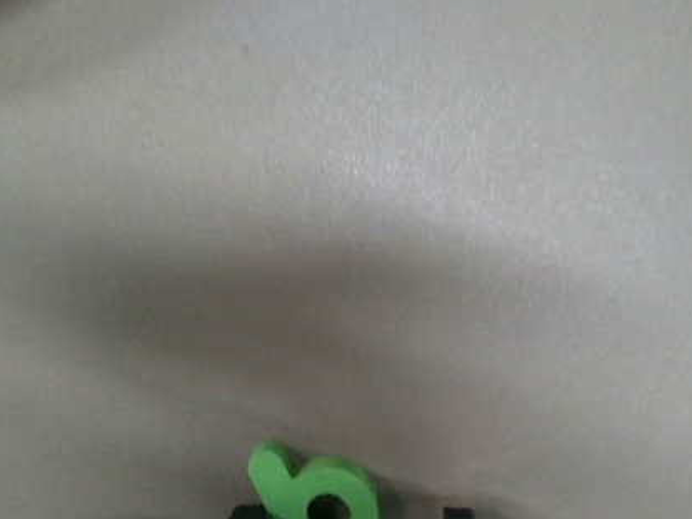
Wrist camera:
The z-distance from the camera to pixel (320, 204) is 15.5cm.
The depth of pixel (222, 511) is 15.9cm.
The distance from the camera to pixel (337, 357) is 15.6cm.
